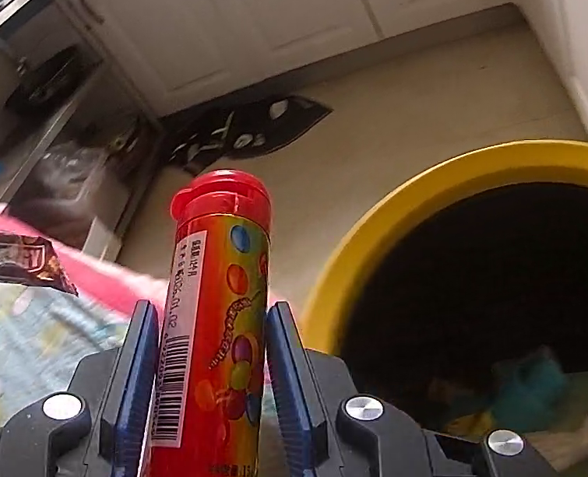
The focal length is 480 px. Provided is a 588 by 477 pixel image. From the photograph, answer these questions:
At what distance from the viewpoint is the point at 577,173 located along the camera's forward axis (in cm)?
27.5

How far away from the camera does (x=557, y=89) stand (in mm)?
1014

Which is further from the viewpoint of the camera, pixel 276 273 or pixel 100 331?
pixel 276 273

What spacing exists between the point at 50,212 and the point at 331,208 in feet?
2.530

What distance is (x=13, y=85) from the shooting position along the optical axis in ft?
4.855

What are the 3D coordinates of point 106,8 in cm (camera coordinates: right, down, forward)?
(-58.8, -74.4, 133.0)

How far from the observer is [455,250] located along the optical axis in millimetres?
328

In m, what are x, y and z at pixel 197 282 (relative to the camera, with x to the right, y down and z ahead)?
(-0.024, 0.011, 0.118)

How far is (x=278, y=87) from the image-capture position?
152.7 centimetres

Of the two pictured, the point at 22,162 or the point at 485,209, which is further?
the point at 22,162

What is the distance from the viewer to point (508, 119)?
105.1cm

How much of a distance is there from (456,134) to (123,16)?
1.078 meters

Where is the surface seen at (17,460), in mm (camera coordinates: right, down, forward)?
(-42, 37, 61)

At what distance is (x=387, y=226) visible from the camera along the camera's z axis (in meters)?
0.305

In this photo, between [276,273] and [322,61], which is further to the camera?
[322,61]

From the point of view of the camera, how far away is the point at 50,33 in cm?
139.4

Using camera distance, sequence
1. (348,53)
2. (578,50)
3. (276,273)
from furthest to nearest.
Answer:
(348,53) → (276,273) → (578,50)

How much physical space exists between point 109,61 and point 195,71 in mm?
306

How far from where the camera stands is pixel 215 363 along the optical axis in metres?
0.107

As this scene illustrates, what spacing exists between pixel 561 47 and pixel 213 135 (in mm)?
1126

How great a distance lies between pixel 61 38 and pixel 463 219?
1579 mm

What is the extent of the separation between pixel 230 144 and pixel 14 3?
32.29 inches

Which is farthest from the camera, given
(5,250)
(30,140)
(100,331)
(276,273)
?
(30,140)
